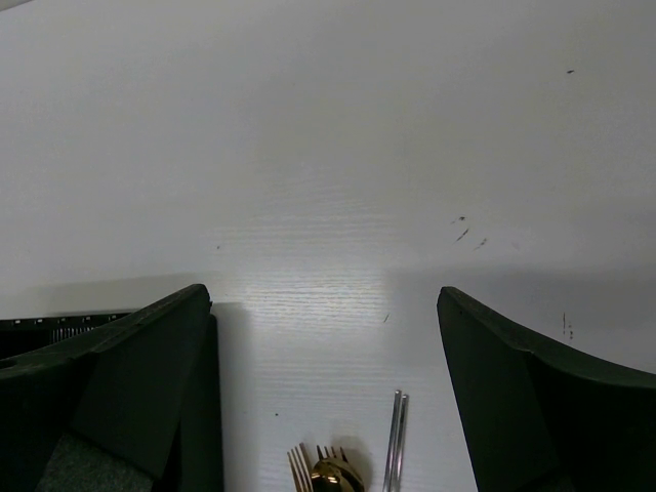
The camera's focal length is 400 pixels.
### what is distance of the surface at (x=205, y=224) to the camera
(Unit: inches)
The depth is 14 inches.

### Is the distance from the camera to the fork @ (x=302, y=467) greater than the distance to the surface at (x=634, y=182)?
Yes

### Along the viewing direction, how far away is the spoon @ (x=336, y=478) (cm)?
It's roughly 27 centimetres from the lens.

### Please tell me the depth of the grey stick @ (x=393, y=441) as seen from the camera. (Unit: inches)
Roughly 11 inches.

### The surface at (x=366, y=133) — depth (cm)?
Somewhere near 31 centimetres.

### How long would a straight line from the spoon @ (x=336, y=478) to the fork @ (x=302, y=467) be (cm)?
~4 centimetres

